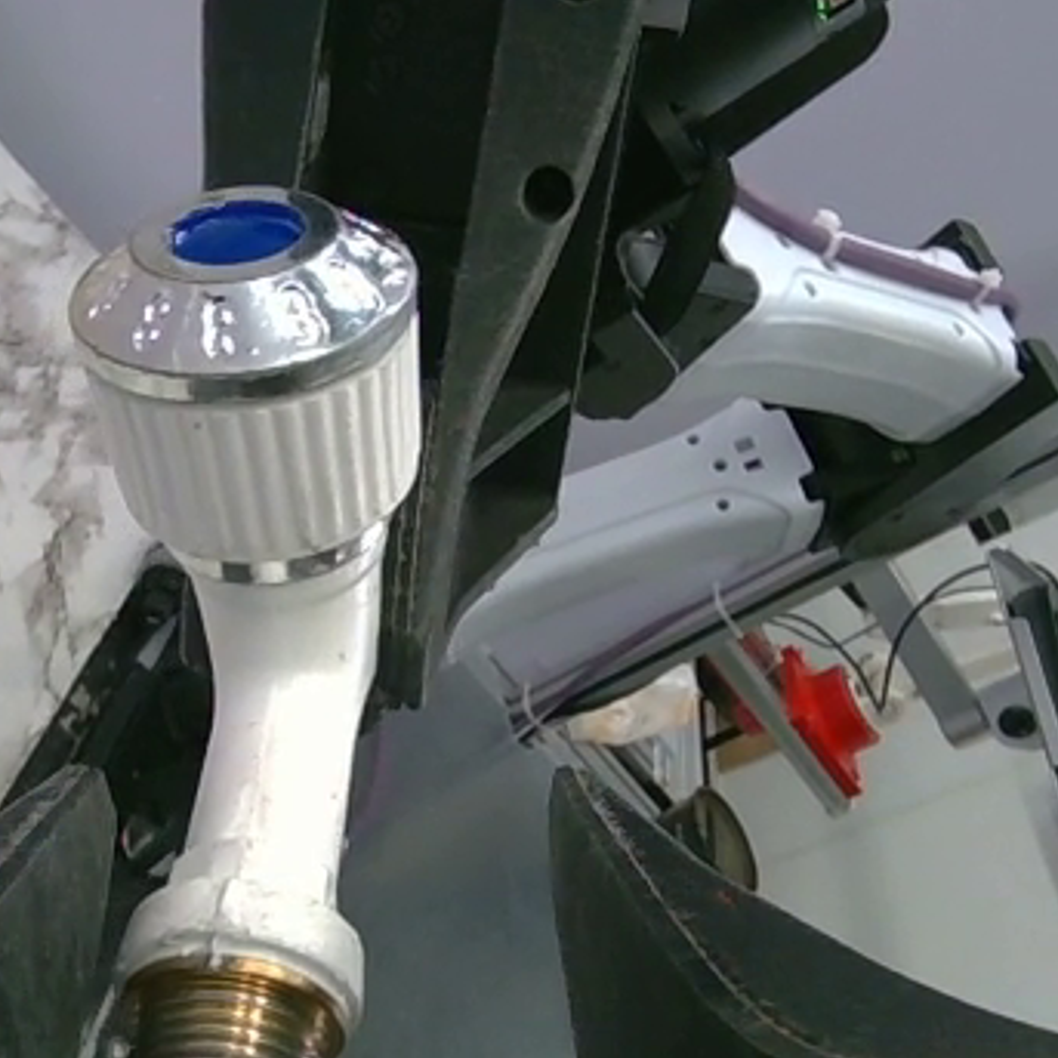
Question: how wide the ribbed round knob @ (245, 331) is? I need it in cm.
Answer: About 3.4 cm

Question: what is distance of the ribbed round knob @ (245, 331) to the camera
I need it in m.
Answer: About 0.120 m

